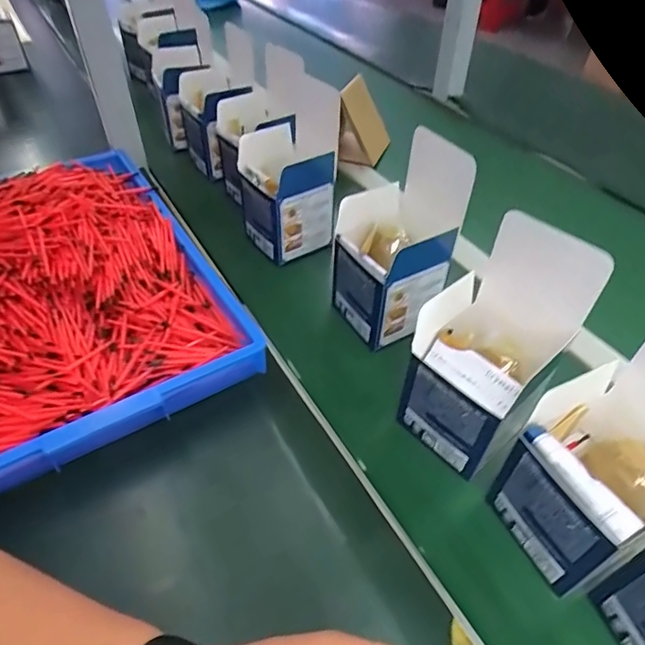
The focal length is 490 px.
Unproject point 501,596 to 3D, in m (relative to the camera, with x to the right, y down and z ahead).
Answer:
(0.141, 0.216, 0.389)

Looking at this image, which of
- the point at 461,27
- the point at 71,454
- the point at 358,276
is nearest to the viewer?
the point at 71,454

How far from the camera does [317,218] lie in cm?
58.6

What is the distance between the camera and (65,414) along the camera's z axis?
1.297ft

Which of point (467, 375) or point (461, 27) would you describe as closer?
point (467, 375)

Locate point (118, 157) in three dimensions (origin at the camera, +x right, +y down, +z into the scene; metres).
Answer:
(-0.281, -0.227, 0.680)

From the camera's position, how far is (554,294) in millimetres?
350

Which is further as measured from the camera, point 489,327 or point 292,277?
point 292,277

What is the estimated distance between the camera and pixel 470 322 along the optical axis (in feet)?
1.355

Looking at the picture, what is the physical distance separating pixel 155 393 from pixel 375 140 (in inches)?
21.90

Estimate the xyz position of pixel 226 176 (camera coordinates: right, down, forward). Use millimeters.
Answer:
(-136, -208, 700)

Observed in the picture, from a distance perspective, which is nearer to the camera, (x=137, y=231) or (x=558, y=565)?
(x=558, y=565)

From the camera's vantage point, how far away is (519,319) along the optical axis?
1.246 ft

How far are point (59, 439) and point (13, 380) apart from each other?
3.76 inches

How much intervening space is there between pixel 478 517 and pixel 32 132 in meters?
0.904

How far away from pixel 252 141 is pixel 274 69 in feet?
0.415

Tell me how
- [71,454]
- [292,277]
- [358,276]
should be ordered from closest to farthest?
[71,454] → [358,276] → [292,277]

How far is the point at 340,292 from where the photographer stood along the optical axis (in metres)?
0.505

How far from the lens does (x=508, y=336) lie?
39.1 centimetres

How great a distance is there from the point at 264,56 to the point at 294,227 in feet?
0.754

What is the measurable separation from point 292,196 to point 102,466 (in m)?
0.324

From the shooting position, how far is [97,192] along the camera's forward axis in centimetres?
57.7

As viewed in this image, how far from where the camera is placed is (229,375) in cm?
42.8
